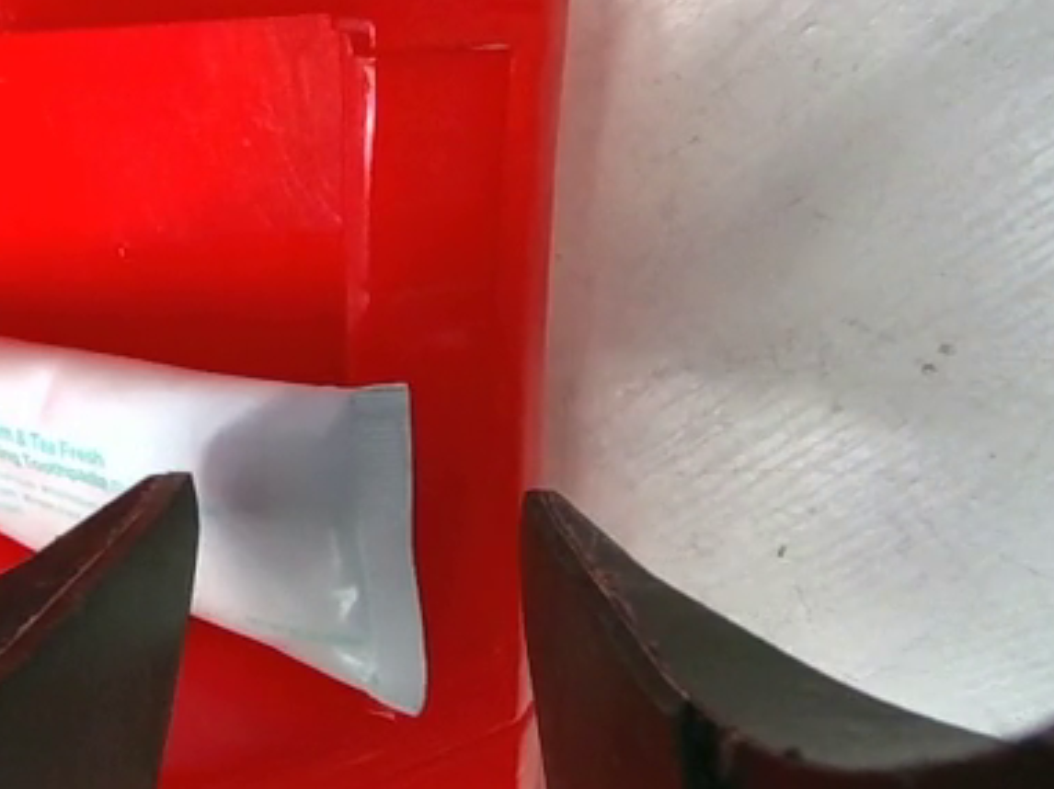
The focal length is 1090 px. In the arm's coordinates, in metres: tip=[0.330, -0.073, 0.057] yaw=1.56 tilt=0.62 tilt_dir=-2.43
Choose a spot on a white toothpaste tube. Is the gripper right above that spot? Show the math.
White toothpaste tube: pixel (12, 431)
Spot straight below the gripper: (352, 506)
Error right in the picture ≈ -0.067 m
Error up in the picture ≈ -0.007 m (measured in the arm's xy plane; from this camera angle, the point appears above the landing spot)
Picture right, in the arm's axes = (cos(yaw), sin(yaw)) = (cos(1.56), sin(1.56)) = (0.011, 1.000)
Picture up, in the arm's axes = (-sin(yaw), cos(yaw)) = (-1.000, 0.011)
Move = error right × picture right + error up × picture up = -0.067 × (0.011, 1.000) + (-0.007) × (-1.000, 0.011) = (0.006, -0.067) m
Target = tip + move = (0.330, -0.073) + (0.006, -0.067) = (0.336, -0.140) m
Distance to move = √(0.006² + (-0.067)²) = 0.067 m
Lined up (within 0.02 m)? 0.067 ≥ 0.02, so no
